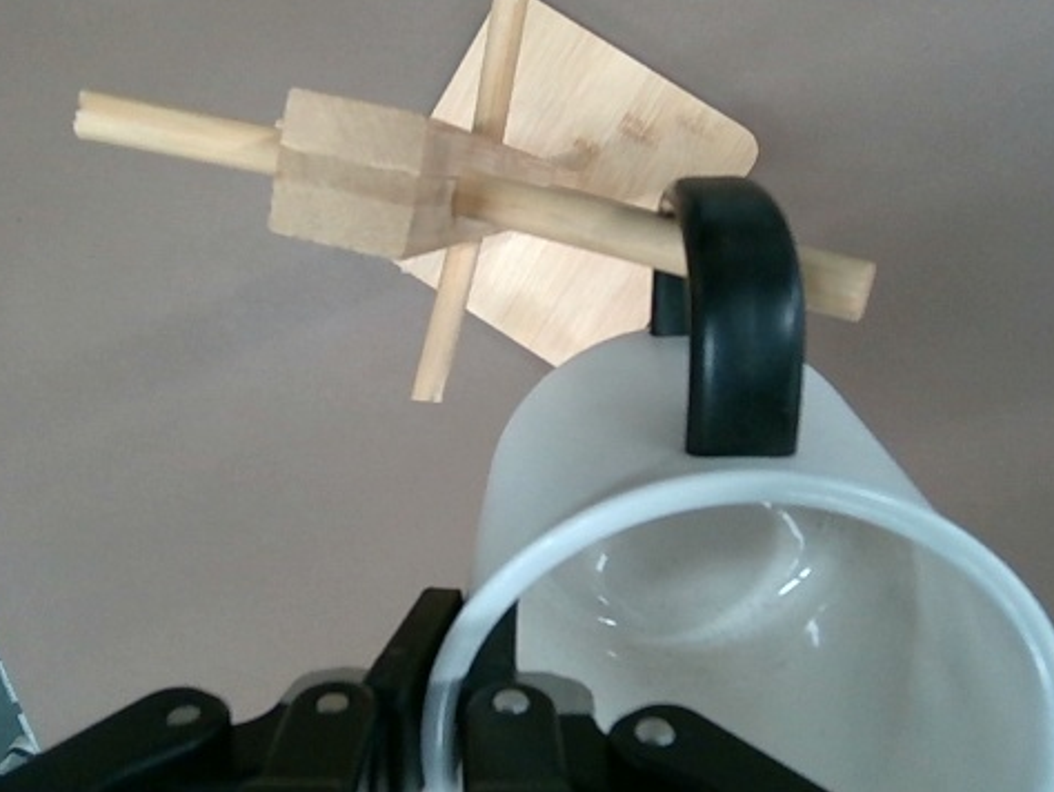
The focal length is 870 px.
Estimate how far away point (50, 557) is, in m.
0.57
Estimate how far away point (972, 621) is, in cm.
14.5
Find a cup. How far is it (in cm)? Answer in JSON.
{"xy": [794, 597], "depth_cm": 19.7}
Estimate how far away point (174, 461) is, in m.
0.54
